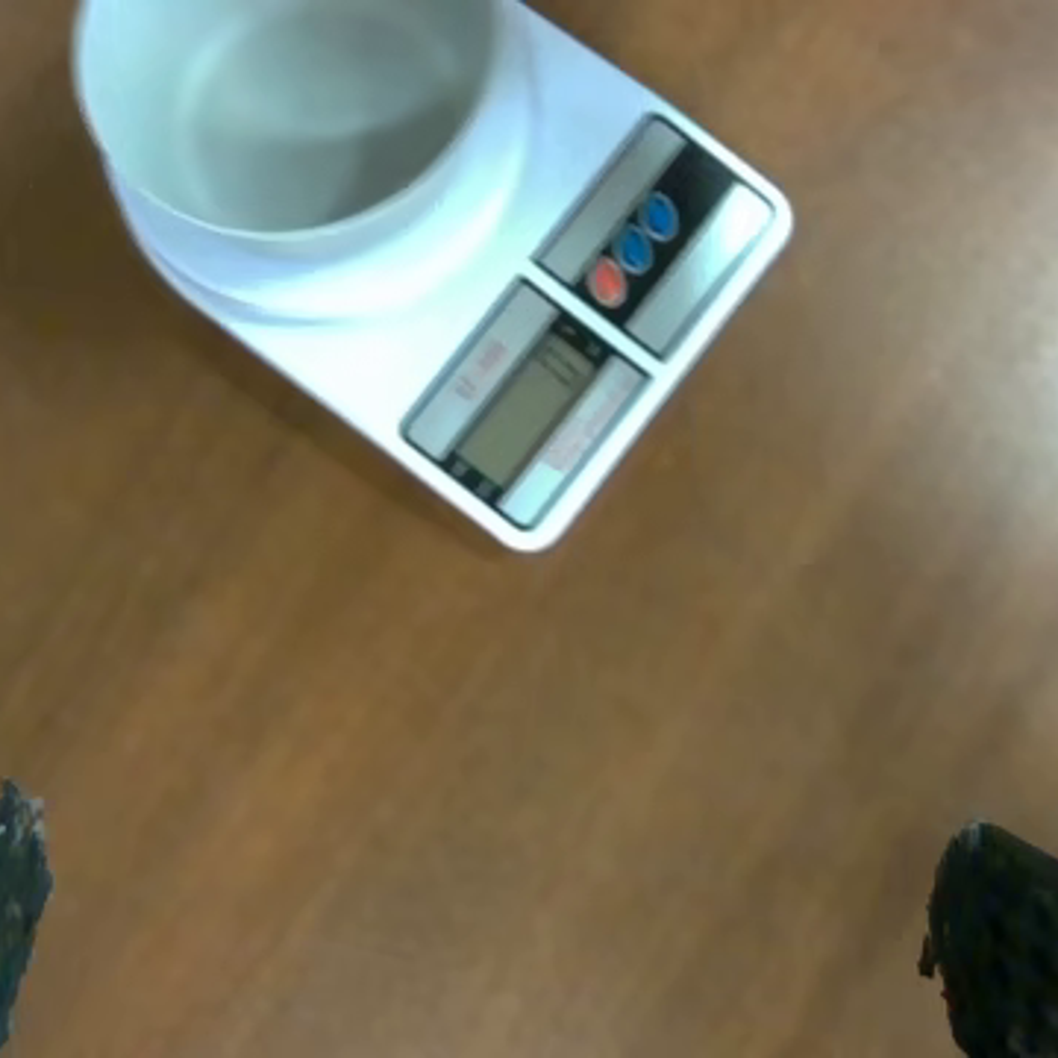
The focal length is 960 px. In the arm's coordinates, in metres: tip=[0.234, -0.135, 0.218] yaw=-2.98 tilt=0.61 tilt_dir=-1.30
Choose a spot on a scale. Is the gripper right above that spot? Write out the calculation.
Scale: at (577, 268)
Where the gripper would land: (551, 733)
Offset right in the image ≈ 0.008 m
Offset up in the image ≈ 0.154 m
Image right, in the arm's axes = (cos(yaw), sin(yaw)) = (cos(-2.98), sin(-2.98)) = (-0.987, -0.161)
Image up, in the arm's axes = (-sin(yaw), cos(yaw)) = (0.161, -0.987)
Move = offset right × image right + offset up × image up = 0.008 × (-0.987, -0.161) + 0.154 × (0.161, -0.987) = (0.017, -0.153) m
New position = tip + move = (0.234, -0.135) + (0.017, -0.153) = (0.251, -0.288) m
Length of the move = √(0.017² + (-0.153)²) = 0.154 m
Lined up (within 0.02 m)? 0.154 ≥ 0.02, so no
